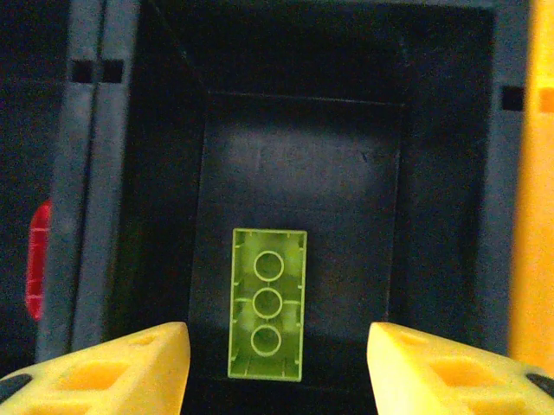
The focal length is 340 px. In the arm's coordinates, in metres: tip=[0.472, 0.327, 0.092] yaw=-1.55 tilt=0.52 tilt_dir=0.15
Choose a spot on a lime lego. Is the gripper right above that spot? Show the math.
Lime lego: at (269, 303)
Spot straight below the gripper: (287, 301)
Gap right in the picture ≈ -0.008 m
Gap up in the picture ≈ -0.002 m
Picture right, in the arm's axes = (cos(yaw), sin(yaw)) = (cos(-1.55), sin(-1.55)) = (0.021, -1.000)
Picture up, in the arm's axes = (-sin(yaw), cos(yaw)) = (1.000, 0.021)
Move = gap right × picture right + gap up × picture up = -0.008 × (0.021, -1.000) + (-0.002) × (1.000, 0.021) = (-0.002, 0.008) m
Target = tip + move = (0.472, 0.327) + (-0.002, 0.008) = (0.470, 0.335) m
Distance to move = √((-0.002)² + 0.008²) = 0.008 m
Lined up (within 0.02 m)? 0.008 < 0.02, so yes
